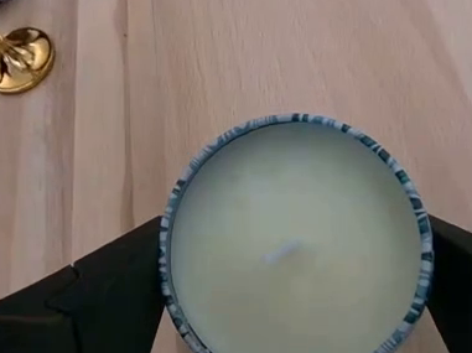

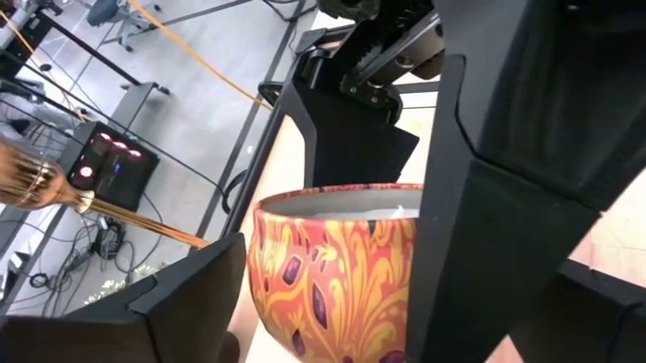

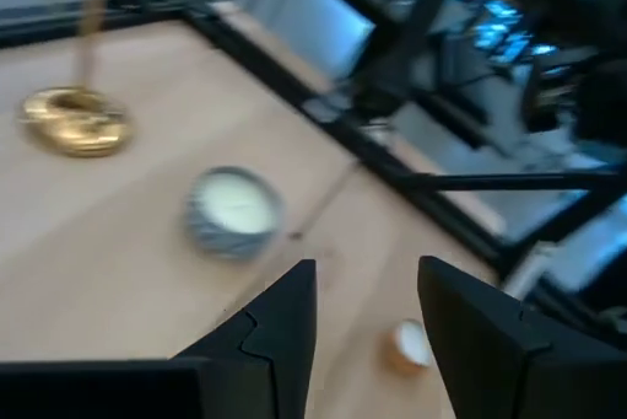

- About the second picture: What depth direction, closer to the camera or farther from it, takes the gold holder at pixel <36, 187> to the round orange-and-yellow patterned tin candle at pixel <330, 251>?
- closer
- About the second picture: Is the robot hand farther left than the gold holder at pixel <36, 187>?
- nope
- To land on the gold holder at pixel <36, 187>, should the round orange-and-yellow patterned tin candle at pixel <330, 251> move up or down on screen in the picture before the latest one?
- up
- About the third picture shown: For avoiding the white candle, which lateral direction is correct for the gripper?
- right
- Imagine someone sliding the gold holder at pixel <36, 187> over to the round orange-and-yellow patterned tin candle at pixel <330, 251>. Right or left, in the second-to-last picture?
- right
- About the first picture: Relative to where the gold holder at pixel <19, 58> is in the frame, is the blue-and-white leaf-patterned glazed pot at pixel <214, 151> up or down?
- down
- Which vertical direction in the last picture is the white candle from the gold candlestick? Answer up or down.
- down
